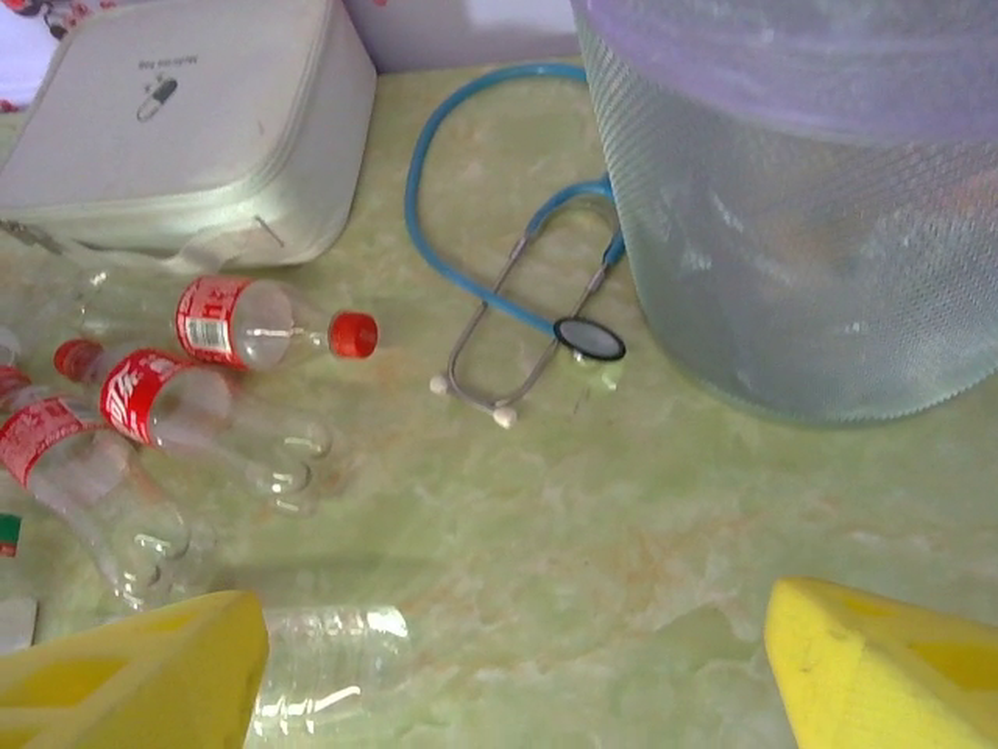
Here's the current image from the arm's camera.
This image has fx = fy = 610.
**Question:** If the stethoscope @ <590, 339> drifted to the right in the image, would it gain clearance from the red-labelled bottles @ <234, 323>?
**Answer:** yes

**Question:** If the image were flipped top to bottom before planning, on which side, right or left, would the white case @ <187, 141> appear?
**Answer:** left

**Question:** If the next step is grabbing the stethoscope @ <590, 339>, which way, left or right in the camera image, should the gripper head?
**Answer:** right

